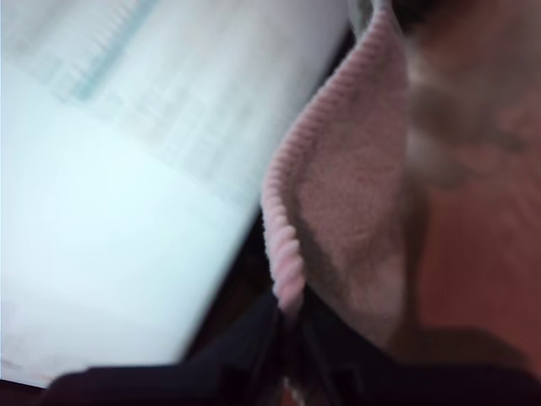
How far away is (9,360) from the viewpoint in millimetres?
273

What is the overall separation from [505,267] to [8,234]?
0.401 m

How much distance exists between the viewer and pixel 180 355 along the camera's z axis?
357mm

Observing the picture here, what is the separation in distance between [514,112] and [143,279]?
0.415 metres

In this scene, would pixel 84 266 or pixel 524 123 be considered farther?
pixel 524 123

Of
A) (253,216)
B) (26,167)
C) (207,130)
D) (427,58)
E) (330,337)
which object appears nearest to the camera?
(330,337)

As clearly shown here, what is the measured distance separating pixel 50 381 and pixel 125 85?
236mm

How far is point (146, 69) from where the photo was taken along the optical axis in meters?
0.320

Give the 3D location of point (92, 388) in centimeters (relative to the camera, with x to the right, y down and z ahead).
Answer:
(-2.6, 2.6, 5.5)

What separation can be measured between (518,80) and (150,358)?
0.480 meters

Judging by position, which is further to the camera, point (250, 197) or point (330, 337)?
point (250, 197)

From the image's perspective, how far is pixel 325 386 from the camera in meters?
0.079

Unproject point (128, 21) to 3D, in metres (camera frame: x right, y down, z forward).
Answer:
(-0.119, -0.150, 0.309)

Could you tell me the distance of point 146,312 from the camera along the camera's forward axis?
1.096 feet

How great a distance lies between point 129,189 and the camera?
0.318 m

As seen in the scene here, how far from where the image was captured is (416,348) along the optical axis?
0.357 meters

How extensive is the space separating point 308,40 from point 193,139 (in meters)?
0.189

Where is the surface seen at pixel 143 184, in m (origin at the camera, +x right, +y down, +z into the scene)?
(-0.113, -0.019, 0.324)

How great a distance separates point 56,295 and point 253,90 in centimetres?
25.4

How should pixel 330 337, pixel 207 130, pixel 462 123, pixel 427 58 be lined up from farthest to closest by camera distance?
pixel 427 58, pixel 462 123, pixel 207 130, pixel 330 337

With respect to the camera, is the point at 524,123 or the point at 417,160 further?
the point at 417,160

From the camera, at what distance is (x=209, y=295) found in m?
0.372

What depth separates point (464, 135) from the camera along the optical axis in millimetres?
440
